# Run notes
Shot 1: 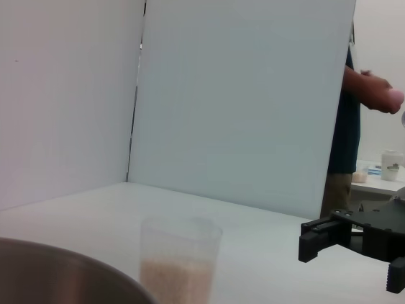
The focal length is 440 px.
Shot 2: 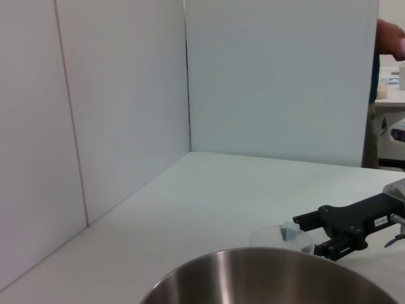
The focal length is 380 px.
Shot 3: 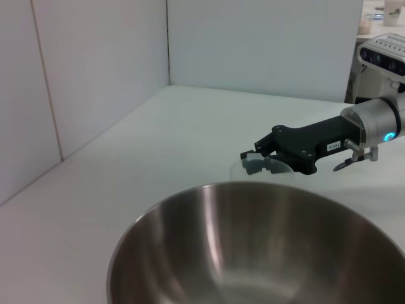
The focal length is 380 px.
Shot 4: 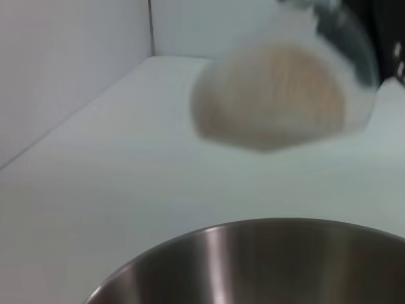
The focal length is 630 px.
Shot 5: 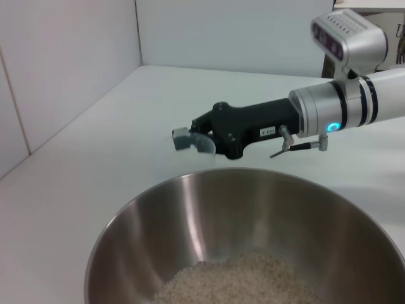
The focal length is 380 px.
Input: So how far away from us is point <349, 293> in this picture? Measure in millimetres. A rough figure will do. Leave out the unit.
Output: 337
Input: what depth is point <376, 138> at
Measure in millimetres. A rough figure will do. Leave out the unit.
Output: 569
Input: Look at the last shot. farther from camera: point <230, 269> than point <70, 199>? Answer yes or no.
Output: No.
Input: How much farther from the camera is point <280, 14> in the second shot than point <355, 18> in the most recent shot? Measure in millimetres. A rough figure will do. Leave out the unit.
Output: 413
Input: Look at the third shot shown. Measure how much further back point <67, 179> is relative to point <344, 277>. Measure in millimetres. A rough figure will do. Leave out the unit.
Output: 183
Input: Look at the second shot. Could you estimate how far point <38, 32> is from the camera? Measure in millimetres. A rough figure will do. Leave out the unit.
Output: 497
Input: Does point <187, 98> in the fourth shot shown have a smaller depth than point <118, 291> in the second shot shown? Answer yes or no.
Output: No.
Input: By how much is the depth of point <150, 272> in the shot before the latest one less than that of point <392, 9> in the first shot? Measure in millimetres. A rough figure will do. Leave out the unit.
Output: 1770
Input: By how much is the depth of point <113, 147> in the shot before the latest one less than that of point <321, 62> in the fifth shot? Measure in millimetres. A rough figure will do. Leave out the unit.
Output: 113
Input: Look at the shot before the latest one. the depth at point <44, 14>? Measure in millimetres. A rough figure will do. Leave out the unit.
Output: 655
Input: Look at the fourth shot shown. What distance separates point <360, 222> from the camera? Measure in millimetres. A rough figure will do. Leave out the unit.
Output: 518
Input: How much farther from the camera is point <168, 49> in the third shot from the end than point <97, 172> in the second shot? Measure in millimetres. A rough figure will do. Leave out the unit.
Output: 236
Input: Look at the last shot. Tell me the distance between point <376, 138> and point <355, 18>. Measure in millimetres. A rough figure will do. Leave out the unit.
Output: 255
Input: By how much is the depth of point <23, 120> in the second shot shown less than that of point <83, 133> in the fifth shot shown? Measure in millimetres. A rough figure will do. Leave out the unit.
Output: 120
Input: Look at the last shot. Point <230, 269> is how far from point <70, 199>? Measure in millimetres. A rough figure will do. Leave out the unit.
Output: 218
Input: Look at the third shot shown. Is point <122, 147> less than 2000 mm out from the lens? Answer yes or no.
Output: Yes.
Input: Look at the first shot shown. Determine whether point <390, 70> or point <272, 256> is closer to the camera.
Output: point <272, 256>
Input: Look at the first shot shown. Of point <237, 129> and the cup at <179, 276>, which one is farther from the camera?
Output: point <237, 129>
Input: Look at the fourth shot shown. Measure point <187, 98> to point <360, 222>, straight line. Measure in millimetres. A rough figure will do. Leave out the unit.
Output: 312
